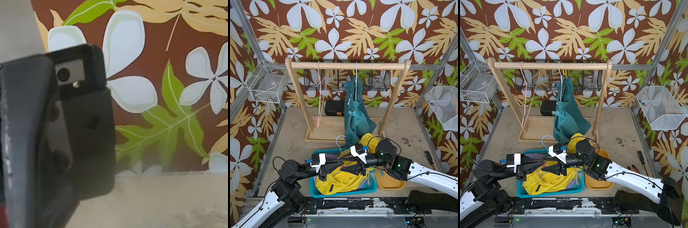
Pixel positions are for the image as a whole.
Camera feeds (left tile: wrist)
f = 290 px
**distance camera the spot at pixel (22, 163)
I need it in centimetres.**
7.3 centimetres, roughly.

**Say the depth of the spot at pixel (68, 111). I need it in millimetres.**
Looks like 142 millimetres.

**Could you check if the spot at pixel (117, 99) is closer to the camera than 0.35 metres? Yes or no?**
No.

